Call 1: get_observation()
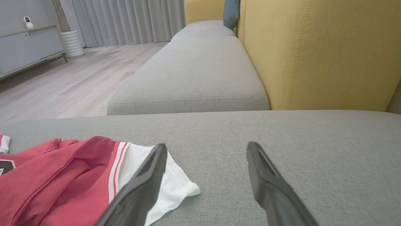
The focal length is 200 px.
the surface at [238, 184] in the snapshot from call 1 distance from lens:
0.26 meters.
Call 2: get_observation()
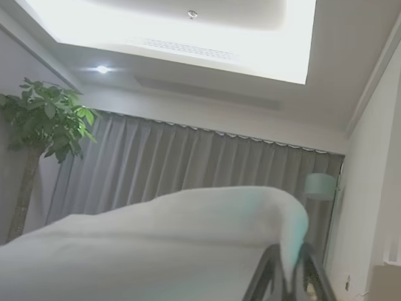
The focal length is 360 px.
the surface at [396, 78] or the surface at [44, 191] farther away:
The surface at [44, 191].
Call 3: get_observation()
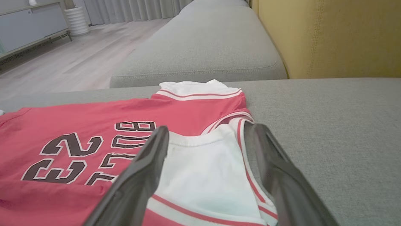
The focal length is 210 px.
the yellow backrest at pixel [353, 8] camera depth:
0.43 meters.
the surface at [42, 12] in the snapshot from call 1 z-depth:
2.94 meters.
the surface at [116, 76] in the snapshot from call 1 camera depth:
2.12 meters.
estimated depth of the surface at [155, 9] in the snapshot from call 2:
3.23 meters.
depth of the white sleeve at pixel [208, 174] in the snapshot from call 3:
0.21 meters.
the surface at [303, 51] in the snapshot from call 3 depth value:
0.54 meters.
